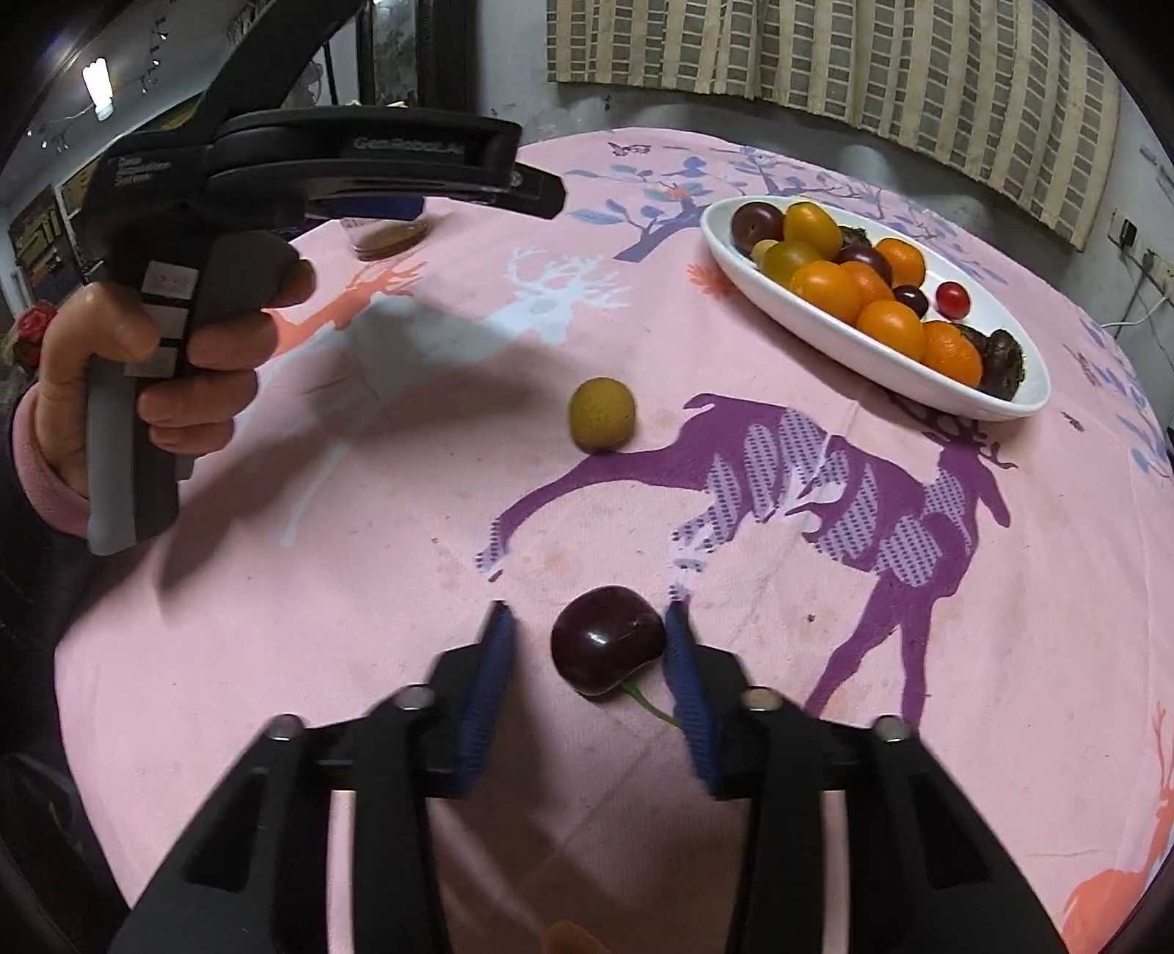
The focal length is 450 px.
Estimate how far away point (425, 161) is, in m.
0.08
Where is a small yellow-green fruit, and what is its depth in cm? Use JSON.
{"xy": [602, 413], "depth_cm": 15.6}
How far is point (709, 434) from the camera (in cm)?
17.3
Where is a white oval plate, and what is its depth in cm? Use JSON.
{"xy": [778, 294], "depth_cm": 17.6}
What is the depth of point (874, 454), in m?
0.16
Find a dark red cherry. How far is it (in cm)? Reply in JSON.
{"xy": [607, 639], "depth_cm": 10.4}
